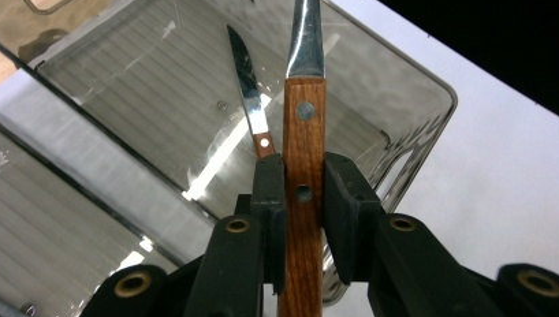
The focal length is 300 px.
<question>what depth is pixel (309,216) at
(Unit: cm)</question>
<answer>9.1</answer>
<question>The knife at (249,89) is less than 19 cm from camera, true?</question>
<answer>No.</answer>
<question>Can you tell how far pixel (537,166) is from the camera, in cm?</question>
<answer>27.2</answer>
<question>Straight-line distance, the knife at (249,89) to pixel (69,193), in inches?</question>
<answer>6.0</answer>
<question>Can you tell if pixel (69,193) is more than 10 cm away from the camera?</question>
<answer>Yes.</answer>
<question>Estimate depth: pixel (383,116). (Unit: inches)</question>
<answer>9.5</answer>
